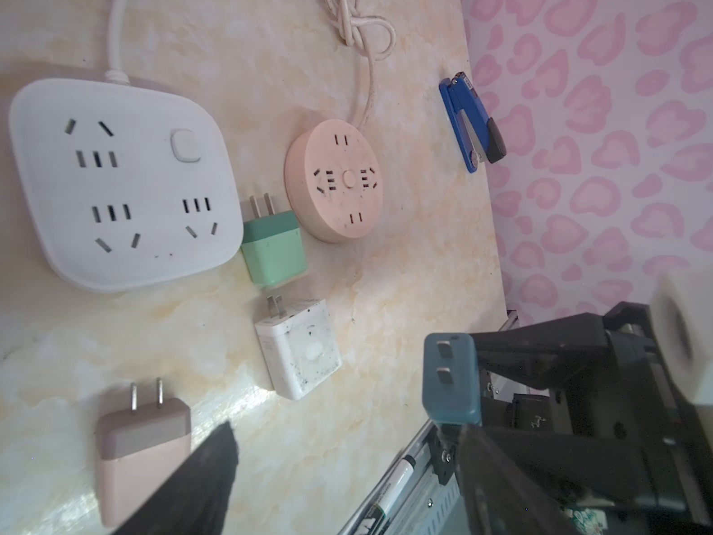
the depth at pixel x=494, y=36?
=> Around 607 millimetres.
Find the depth of pixel x=572, y=158.
=> Around 575 millimetres.
If I drew a straight line from pixel x=494, y=36 to pixel x=552, y=68, how long would it be?
=> Around 128 millimetres.
For this image, determine the depth of pixel x=231, y=478.
=> Around 88 millimetres.
Quick one: depth of pixel x=517, y=127?
=> Around 618 millimetres.
